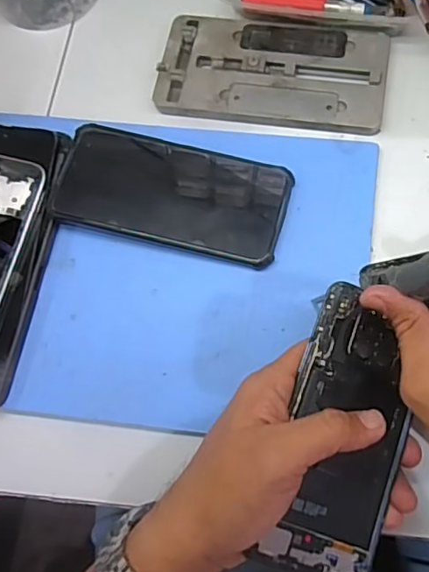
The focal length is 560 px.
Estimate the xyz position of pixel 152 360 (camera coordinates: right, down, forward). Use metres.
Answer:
(-0.039, 0.048, 0.389)

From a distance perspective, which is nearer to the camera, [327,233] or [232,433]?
[232,433]

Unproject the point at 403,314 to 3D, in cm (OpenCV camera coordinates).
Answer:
(10.3, 1.5, 29.4)

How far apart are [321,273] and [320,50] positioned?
185mm

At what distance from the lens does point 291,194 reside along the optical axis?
0.403 metres

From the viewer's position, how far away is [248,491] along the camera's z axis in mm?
276

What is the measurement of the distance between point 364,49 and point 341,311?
22.5cm

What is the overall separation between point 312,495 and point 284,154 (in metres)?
0.236

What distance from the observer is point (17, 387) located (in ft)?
1.311

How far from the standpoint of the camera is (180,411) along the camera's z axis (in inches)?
14.77

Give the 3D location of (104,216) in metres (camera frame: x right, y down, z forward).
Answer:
(-0.075, -0.050, 0.406)

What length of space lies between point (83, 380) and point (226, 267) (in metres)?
0.121

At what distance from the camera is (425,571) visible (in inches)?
18.90

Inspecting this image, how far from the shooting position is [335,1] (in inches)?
16.45

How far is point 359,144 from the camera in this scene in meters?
0.404

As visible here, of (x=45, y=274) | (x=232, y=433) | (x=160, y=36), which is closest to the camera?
(x=232, y=433)

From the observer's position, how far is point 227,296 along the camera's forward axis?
0.393m

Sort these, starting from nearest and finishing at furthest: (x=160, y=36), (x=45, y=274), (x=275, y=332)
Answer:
(x=275, y=332), (x=45, y=274), (x=160, y=36)

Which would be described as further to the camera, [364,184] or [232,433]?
[364,184]

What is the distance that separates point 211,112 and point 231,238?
0.367 ft

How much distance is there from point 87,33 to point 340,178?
0.853ft

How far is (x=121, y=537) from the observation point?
323 millimetres

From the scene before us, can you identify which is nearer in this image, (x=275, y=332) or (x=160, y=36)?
(x=275, y=332)
